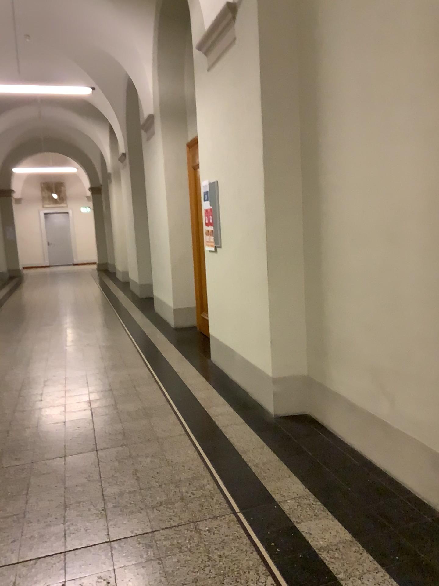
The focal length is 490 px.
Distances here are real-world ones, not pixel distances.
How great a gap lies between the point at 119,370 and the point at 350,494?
2954 mm

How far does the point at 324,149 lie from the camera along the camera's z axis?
3104mm

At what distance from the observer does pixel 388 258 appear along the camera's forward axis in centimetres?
256

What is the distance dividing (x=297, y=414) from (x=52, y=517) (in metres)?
1.84

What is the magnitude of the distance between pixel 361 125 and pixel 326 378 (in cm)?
165

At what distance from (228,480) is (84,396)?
1951mm

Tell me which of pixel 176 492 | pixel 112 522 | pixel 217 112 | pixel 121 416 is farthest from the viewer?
pixel 217 112

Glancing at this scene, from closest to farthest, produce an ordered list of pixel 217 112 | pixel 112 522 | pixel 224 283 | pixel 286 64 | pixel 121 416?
pixel 112 522, pixel 286 64, pixel 121 416, pixel 217 112, pixel 224 283

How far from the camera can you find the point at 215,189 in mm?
4547

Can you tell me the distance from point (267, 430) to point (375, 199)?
5.62ft

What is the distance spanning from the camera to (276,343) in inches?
141

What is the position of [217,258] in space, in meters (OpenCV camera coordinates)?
(-0.01, -0.27, 4.66)

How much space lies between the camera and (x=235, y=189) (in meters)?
3.97

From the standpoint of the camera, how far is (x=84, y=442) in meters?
3.33

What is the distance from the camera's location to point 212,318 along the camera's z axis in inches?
196

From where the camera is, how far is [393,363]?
8.53ft

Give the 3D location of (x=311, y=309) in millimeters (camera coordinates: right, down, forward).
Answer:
(668, 162, 3527)

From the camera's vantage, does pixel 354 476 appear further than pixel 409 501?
Yes

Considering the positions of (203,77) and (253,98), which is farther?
(203,77)

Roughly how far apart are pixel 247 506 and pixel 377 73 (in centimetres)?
230

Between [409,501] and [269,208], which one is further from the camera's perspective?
[269,208]

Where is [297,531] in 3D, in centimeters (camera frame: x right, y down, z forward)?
(36, 113, 225)

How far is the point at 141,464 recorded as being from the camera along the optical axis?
117 inches
